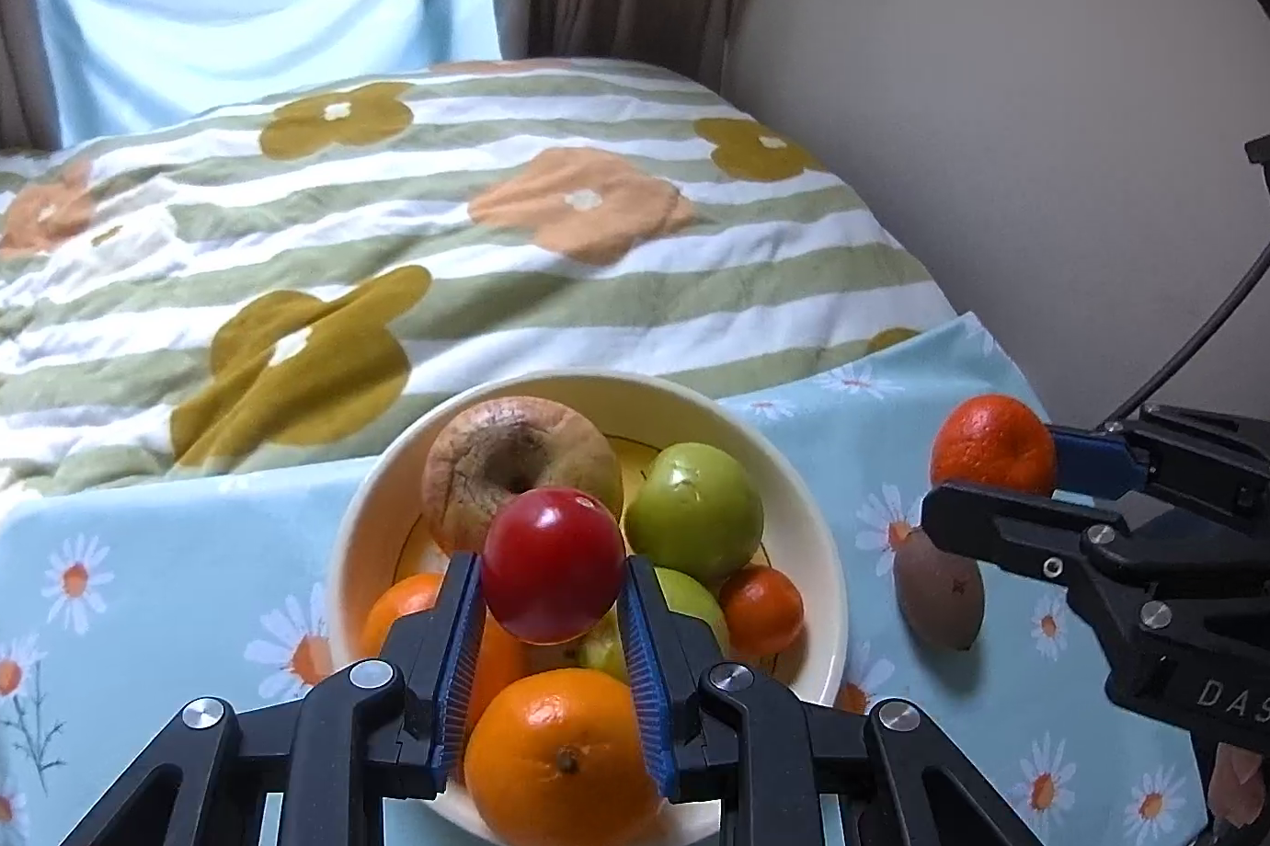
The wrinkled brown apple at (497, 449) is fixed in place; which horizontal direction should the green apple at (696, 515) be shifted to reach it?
left
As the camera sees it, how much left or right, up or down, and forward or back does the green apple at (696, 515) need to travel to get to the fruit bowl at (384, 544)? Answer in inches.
left 4.7 inches, down 0.6 inches, forward 0.8 inches
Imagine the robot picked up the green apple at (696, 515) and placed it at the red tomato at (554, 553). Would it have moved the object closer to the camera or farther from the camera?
closer
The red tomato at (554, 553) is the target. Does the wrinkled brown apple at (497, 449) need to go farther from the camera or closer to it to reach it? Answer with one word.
closer
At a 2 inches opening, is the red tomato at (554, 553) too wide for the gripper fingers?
no
